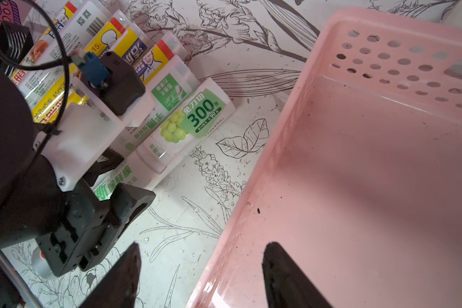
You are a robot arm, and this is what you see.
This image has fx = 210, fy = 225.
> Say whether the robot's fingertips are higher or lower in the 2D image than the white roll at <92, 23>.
lower
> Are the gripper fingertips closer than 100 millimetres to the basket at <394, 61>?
no
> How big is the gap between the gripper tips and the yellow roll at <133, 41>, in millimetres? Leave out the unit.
286
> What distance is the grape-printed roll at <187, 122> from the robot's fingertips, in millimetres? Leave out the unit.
150
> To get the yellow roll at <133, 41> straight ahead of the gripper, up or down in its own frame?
up
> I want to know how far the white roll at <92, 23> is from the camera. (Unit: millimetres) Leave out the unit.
326
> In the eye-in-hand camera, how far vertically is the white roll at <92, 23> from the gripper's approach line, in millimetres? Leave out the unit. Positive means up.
90
